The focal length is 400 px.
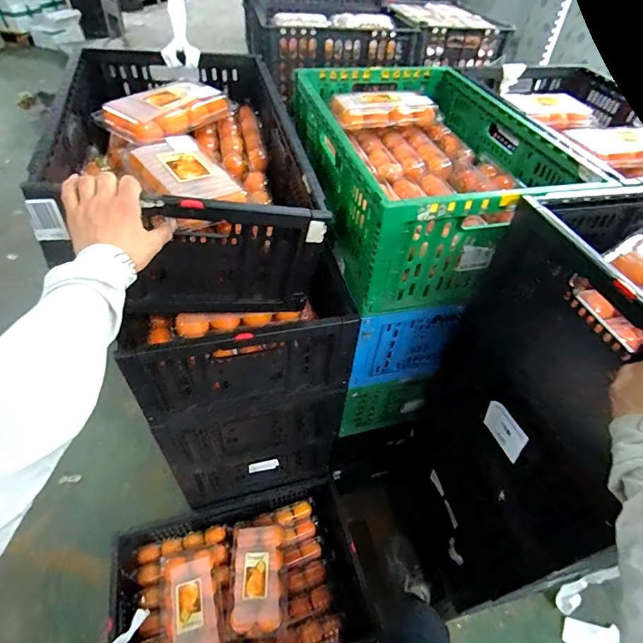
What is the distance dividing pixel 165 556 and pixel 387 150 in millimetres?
1094

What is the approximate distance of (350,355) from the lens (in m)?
0.722

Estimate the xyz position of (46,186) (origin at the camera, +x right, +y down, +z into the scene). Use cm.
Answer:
(-32.8, -16.2, 47.7)

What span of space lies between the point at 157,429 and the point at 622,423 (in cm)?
68.8

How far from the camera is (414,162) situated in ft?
2.671

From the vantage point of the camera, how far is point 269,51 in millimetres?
1075

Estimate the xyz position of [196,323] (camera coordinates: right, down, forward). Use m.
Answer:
(-0.214, 0.003, 0.686)

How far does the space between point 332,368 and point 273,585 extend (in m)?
0.565

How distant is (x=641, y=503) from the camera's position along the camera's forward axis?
1.008 ft

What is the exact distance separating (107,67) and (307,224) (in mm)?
600

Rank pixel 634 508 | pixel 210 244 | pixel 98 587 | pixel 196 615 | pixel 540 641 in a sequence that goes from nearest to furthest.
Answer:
pixel 634 508, pixel 210 244, pixel 196 615, pixel 540 641, pixel 98 587

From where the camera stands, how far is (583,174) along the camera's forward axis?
0.627 m

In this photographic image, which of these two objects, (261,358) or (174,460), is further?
(174,460)

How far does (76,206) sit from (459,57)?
120.9 centimetres

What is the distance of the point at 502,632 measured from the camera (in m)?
1.012

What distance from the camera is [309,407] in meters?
0.834

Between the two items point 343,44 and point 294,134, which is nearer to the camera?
point 294,134

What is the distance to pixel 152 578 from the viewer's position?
0.966m

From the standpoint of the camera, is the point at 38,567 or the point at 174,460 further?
the point at 38,567

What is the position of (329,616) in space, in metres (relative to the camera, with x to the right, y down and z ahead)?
(0.019, 0.684, 0.925)

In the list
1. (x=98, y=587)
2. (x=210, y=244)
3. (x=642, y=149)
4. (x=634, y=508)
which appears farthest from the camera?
(x=98, y=587)

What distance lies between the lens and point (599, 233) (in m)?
0.612

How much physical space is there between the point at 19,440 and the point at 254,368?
41.9 cm
